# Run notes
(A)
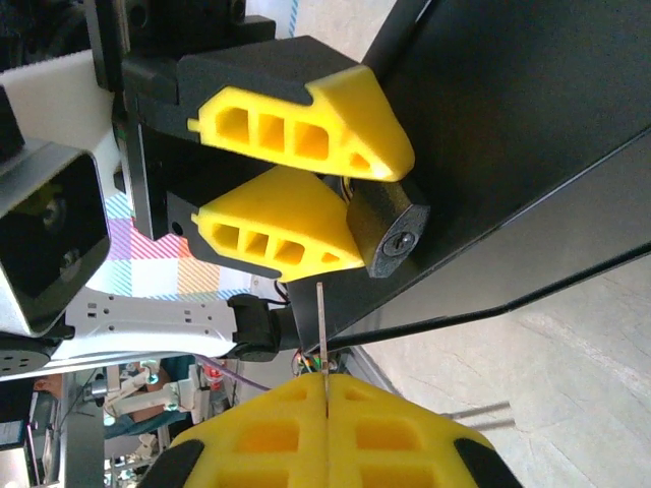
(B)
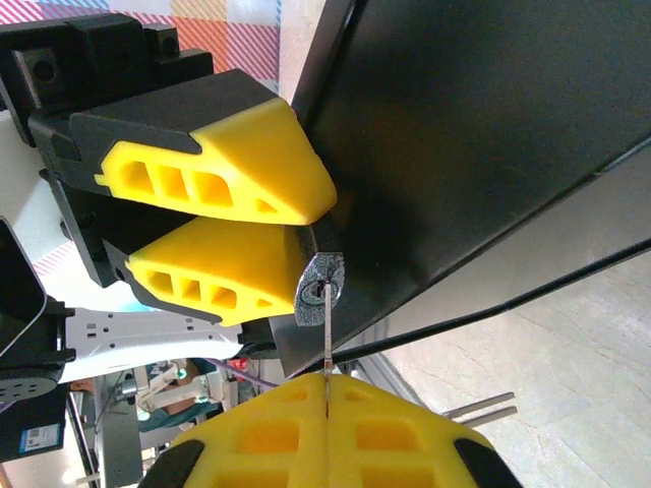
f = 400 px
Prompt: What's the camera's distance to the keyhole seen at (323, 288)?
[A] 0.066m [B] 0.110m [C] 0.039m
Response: [B]

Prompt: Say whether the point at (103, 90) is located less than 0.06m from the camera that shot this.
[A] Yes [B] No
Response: [B]

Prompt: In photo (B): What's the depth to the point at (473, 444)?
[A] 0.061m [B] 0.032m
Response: [A]

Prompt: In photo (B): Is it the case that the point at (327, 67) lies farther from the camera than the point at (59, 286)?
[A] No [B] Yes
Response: [A]

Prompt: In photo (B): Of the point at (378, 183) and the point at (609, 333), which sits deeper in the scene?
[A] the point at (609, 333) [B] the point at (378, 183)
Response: [A]

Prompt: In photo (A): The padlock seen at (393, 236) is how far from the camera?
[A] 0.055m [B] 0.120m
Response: [B]

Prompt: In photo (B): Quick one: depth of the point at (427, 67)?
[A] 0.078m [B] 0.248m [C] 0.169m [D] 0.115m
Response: [A]

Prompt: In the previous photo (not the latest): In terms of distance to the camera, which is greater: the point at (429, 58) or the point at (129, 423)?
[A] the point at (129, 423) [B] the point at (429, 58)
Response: [A]

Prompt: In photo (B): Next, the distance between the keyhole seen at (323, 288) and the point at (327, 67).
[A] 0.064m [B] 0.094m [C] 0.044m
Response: [A]

